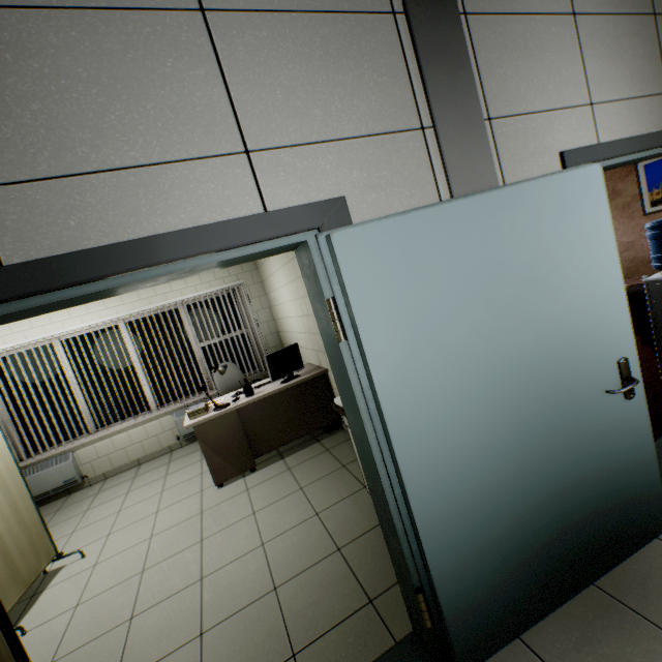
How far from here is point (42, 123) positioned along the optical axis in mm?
1000

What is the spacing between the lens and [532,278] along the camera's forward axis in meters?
1.51

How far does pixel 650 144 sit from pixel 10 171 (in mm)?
3233

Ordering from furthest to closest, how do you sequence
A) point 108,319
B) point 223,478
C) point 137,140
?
1. point 108,319
2. point 223,478
3. point 137,140

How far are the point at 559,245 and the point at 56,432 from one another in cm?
685

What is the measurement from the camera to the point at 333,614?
6.49ft

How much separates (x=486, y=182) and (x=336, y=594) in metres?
2.55

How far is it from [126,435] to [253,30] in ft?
19.4

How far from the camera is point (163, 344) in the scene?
5516 mm

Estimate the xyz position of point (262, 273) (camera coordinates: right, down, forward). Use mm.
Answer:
(-1248, -1042, 6008)

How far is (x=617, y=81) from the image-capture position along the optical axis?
200cm

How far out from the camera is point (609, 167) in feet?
6.84

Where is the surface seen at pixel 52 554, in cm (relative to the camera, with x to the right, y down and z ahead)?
(-269, 216, 320)

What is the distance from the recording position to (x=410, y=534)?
1.45 m

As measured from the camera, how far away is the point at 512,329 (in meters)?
1.49

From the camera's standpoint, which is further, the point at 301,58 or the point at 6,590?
the point at 6,590

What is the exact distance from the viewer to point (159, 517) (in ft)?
12.0

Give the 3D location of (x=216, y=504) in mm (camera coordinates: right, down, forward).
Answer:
(-1236, 1874, 3580)

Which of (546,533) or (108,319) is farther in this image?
(108,319)

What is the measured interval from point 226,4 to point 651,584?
10.3ft

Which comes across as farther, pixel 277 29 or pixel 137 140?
pixel 277 29

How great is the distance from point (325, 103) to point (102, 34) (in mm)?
754

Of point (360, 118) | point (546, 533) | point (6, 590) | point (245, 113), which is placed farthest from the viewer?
point (6, 590)
